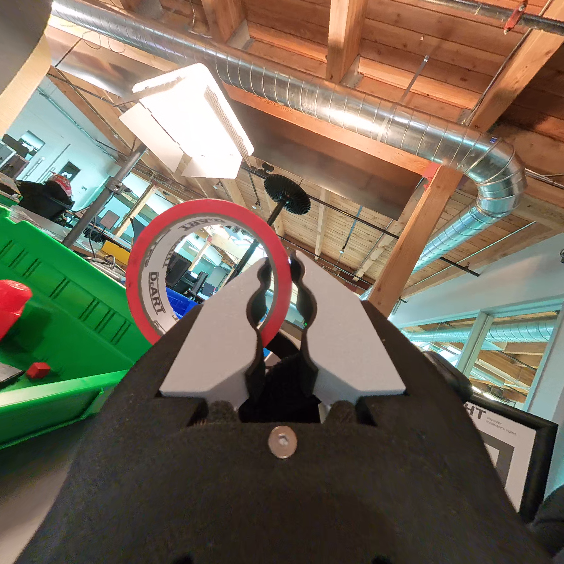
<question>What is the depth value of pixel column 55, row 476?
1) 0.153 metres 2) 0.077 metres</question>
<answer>1</answer>
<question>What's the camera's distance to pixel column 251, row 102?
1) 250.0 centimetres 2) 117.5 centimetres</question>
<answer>1</answer>
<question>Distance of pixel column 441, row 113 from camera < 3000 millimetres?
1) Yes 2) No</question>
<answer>1</answer>
